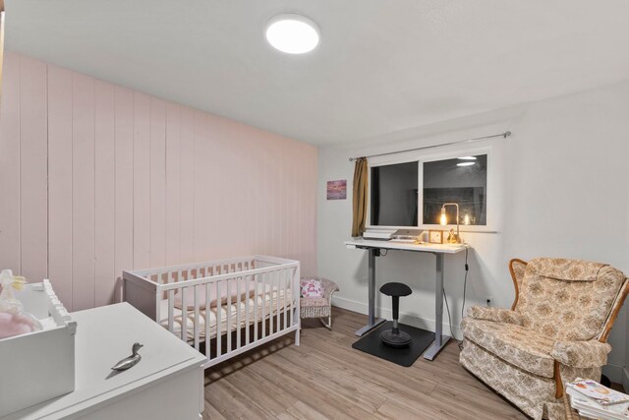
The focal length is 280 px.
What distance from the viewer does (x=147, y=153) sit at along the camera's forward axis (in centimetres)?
240

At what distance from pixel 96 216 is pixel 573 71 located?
12.0 feet

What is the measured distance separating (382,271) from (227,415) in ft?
7.54

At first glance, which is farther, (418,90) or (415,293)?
(415,293)

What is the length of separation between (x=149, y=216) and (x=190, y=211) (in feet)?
1.17

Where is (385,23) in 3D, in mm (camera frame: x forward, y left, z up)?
(1470, -375, 984)

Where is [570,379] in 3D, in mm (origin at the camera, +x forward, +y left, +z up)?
(1701, -1561, -1031)

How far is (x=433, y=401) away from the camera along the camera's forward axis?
195cm

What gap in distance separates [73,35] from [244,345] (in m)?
2.48

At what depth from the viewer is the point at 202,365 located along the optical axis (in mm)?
1039

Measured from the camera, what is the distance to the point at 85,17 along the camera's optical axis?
1458 millimetres

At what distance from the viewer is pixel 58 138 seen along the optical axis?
1.96 metres

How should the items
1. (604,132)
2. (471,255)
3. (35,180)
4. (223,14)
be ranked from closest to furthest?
(223,14), (35,180), (604,132), (471,255)

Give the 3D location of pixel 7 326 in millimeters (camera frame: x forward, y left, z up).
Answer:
(789, 868, -328)

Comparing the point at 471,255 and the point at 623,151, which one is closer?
the point at 623,151

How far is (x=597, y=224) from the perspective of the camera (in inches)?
88.0

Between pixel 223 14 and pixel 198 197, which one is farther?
pixel 198 197

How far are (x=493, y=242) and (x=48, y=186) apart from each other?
3726 millimetres

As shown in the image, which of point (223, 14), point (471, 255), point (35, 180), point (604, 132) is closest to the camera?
point (223, 14)

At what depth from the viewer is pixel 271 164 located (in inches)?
136

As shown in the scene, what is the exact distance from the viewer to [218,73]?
201cm

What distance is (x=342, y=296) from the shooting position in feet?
12.7

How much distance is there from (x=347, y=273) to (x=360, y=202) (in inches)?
39.9
